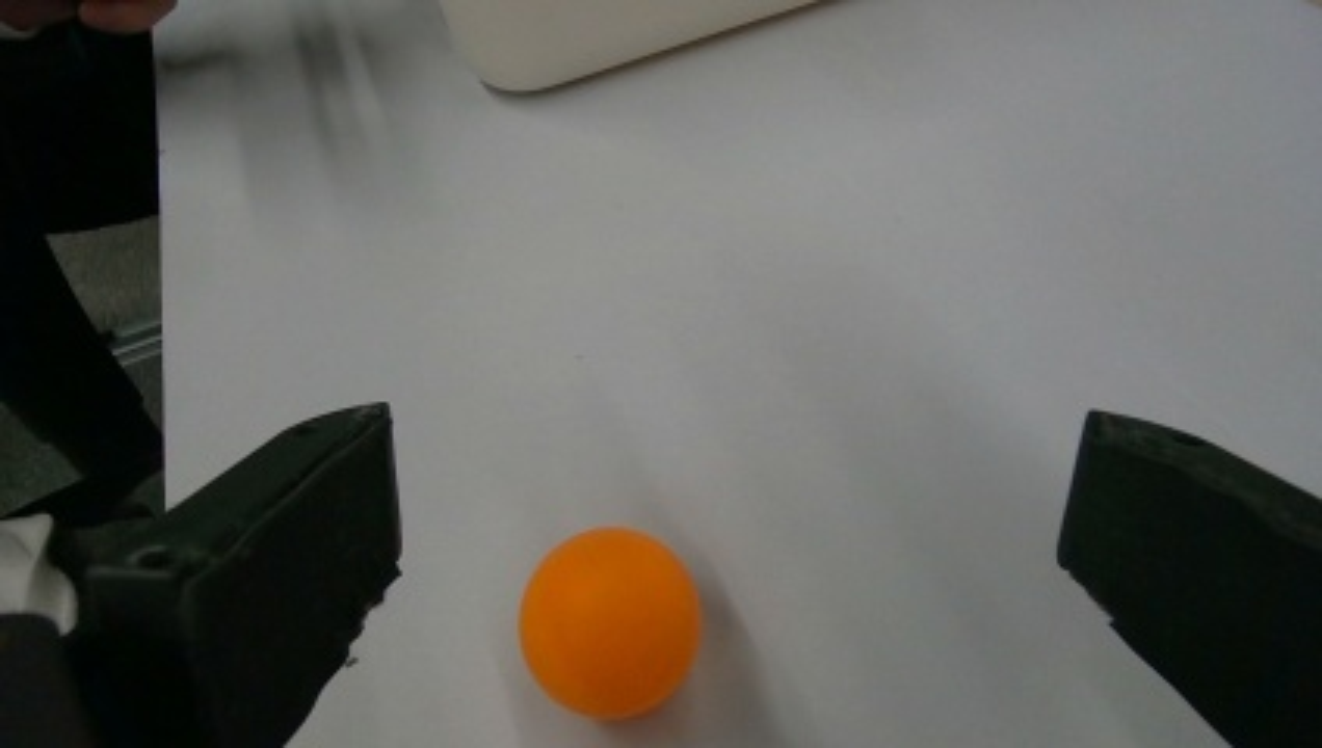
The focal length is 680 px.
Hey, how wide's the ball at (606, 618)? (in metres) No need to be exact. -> Something like 0.04 m.
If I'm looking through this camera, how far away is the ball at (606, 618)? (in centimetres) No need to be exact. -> The ball at (606, 618) sits about 14 cm away.
